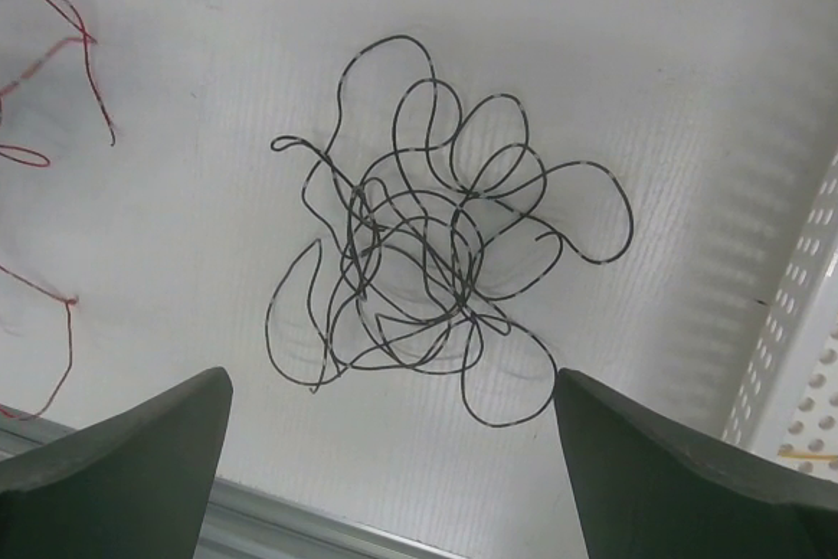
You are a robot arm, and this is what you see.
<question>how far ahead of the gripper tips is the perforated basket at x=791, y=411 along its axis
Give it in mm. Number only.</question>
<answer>25</answer>
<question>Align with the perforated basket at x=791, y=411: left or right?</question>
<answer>right</answer>
